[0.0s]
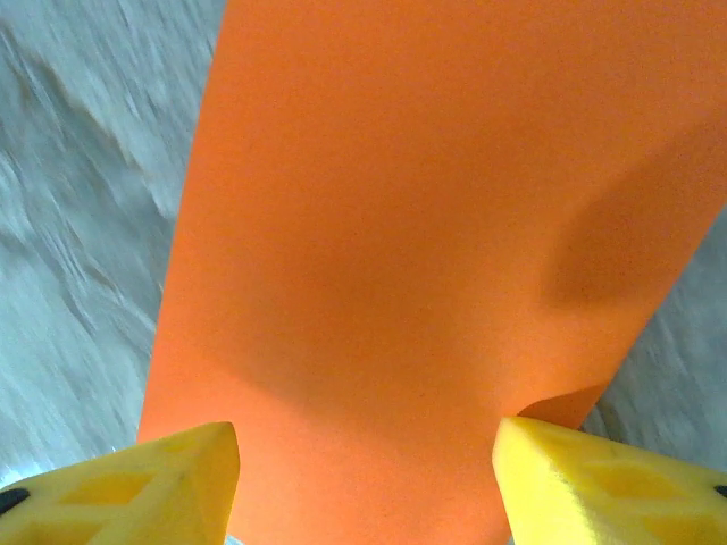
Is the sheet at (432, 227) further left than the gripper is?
No.

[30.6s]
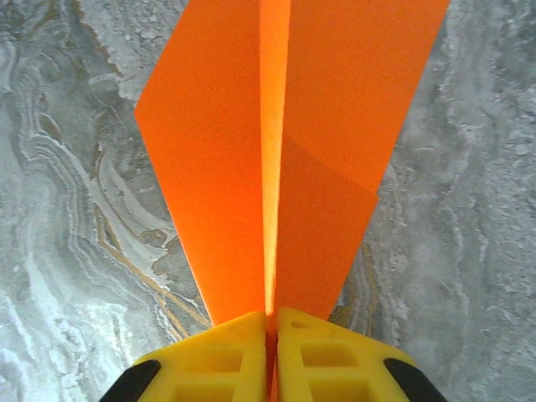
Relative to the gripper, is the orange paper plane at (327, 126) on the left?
No.

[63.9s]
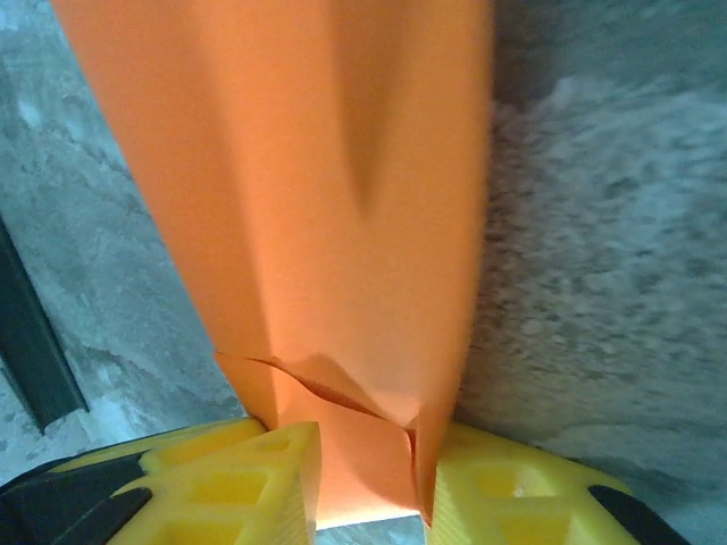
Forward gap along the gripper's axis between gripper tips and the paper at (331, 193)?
Around 1.0 centimeters to go.

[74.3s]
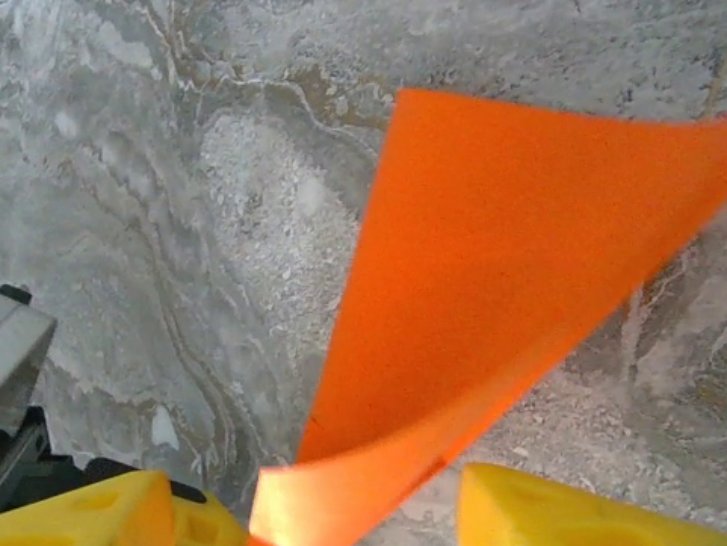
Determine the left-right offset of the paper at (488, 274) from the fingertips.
4.2 centimeters to the right.

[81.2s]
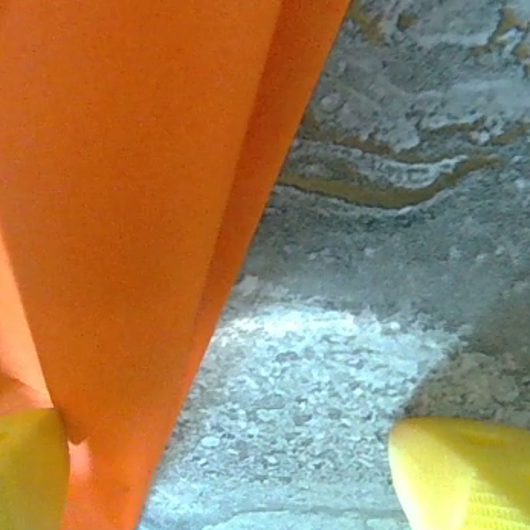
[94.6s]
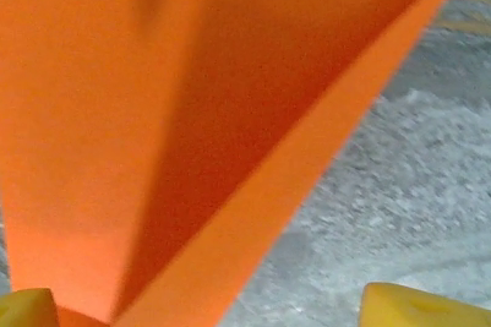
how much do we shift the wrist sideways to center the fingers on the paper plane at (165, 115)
About 1.1 centimeters to the left.

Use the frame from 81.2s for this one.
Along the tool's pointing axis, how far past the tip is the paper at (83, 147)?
About 0.5 centimeters along the axis.

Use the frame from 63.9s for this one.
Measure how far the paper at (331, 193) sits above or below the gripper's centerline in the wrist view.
Nudge it 5.0 centimeters up.

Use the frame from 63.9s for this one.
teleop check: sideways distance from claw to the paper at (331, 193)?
Something like 0.7 centimeters to the left.

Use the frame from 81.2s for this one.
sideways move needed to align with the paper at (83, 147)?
2.1 centimeters to the left, more or less.

